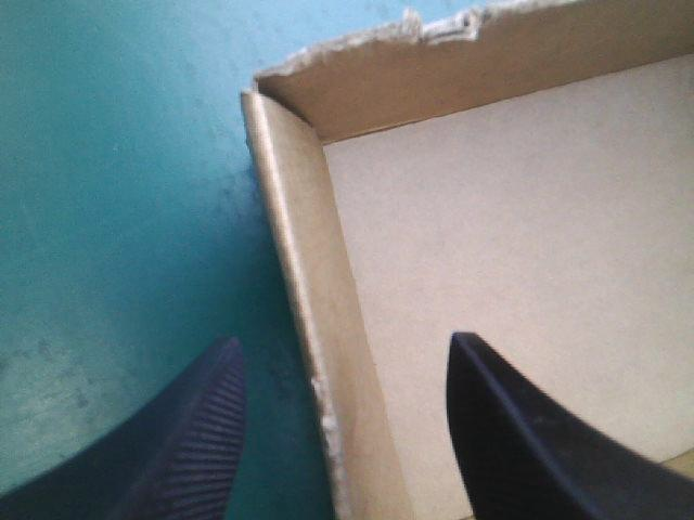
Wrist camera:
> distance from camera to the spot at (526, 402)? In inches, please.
3 in
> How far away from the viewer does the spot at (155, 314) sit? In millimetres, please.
223 mm
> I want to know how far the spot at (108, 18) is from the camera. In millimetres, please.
216 mm
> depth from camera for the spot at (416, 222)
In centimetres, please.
23 cm
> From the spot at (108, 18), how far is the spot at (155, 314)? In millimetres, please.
121 mm
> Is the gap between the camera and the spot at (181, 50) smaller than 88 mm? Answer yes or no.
No
